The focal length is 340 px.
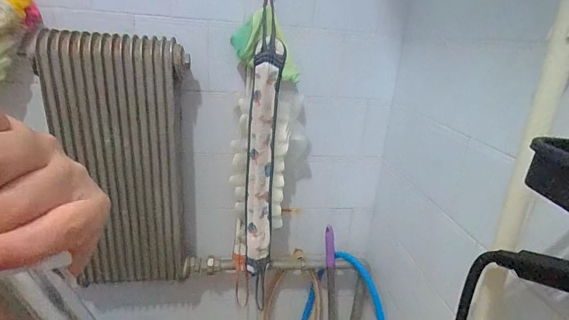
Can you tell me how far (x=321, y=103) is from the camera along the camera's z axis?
763 millimetres

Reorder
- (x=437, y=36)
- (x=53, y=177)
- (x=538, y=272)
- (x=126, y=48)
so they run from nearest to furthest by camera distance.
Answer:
(x=53, y=177), (x=538, y=272), (x=126, y=48), (x=437, y=36)

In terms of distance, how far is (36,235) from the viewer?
128mm

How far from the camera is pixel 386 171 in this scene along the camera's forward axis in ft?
2.930

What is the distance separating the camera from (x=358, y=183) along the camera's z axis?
2.981ft

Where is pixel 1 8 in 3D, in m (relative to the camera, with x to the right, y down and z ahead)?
(-0.507, -0.273, 0.612)

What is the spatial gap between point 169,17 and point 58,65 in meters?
0.234

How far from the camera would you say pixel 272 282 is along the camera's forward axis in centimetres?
94.0

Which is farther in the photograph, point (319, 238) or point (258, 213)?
point (319, 238)

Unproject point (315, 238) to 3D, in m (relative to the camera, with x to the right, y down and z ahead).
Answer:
(0.085, 0.216, 0.944)

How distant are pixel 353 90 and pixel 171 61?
0.405m

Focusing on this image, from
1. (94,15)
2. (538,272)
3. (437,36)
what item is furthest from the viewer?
(437,36)

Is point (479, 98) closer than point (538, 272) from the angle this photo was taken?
No

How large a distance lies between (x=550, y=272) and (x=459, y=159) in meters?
0.530

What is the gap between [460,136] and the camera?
85.2 centimetres

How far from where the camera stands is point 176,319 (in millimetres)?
980

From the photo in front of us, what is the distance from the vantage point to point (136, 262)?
80.8 centimetres

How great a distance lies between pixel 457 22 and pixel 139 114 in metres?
0.759

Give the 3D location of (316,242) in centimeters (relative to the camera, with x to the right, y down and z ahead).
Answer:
(8.8, 22.9, 94.9)

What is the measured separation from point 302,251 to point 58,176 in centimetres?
85.2

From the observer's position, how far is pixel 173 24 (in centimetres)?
73.7

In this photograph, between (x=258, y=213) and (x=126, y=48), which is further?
(x=258, y=213)

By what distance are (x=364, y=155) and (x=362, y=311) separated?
0.473m
